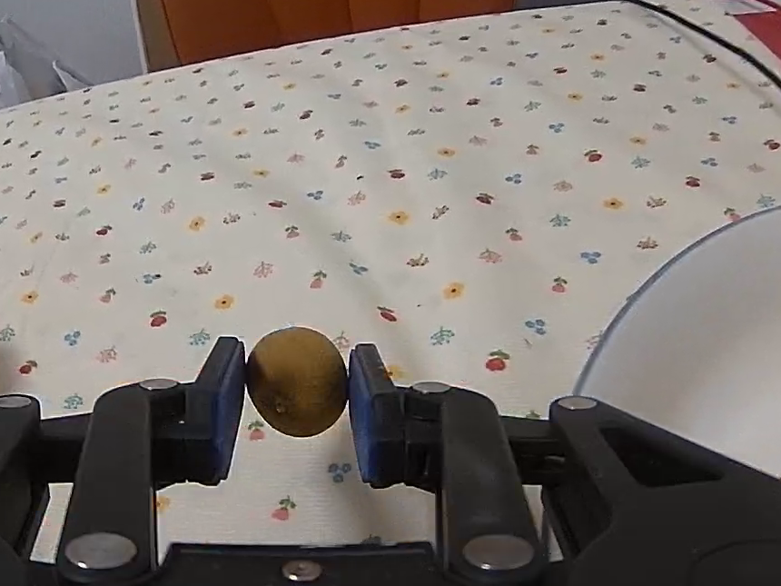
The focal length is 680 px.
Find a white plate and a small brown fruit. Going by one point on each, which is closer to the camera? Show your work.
White plate: pixel (714, 351), depth ≈ 15.6 cm
Small brown fruit: pixel (294, 367), depth ≈ 12.7 cm
Depths: 12.7 < 15.6
Answer: small brown fruit
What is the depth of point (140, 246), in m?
0.296
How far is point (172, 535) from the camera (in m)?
0.173
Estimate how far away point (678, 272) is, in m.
0.162
